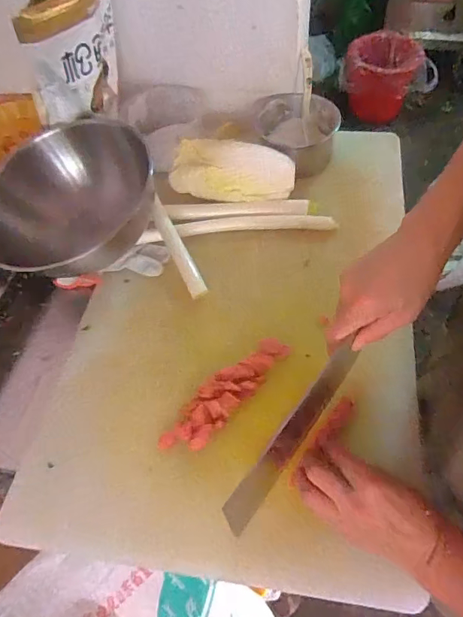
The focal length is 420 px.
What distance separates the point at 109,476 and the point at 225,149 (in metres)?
0.444

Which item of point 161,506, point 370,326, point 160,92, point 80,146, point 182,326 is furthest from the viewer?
point 160,92

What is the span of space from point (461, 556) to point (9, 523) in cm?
42.1

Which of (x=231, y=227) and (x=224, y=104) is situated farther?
(x=224, y=104)

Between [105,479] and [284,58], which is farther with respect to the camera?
[284,58]

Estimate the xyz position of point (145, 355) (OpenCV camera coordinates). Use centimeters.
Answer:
(-10.2, 5.4, 52.7)

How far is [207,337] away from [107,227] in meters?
0.231

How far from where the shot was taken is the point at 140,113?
2.366ft

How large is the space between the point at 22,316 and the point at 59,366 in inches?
4.85

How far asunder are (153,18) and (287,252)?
40.4cm

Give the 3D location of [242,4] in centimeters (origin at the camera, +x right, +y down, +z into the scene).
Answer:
(1.6, -44.0, 57.8)

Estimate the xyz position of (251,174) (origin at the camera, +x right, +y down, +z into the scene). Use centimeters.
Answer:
(3.0, -19.6, 60.1)

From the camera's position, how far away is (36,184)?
0.584 m

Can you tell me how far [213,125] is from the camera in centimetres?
74.0

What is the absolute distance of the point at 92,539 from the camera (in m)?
0.431

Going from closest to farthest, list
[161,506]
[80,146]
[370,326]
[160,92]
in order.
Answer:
[370,326]
[161,506]
[80,146]
[160,92]

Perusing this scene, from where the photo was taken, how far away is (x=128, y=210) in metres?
0.627

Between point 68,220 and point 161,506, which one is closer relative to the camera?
point 161,506

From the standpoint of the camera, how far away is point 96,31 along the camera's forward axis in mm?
529

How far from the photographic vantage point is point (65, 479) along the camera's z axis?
471mm

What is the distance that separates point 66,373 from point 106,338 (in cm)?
6.0

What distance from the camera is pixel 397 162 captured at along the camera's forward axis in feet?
2.137

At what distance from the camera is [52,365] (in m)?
0.554
